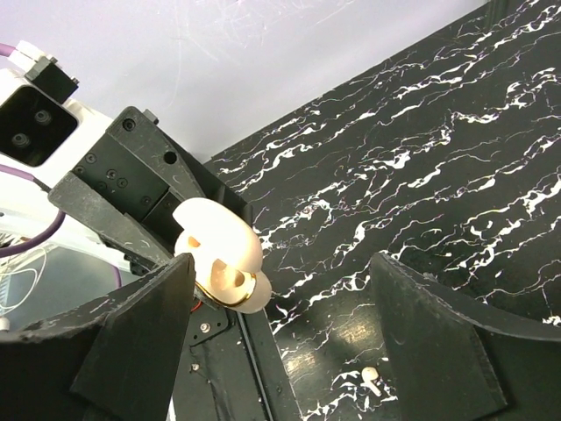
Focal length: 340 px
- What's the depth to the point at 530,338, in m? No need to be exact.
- 0.05 m
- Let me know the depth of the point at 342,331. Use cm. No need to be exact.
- 44 cm
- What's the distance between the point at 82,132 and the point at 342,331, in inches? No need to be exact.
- 14 in
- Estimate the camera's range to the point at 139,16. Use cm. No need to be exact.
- 52 cm
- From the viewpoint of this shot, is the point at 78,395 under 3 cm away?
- No
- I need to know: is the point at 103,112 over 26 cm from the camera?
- Yes
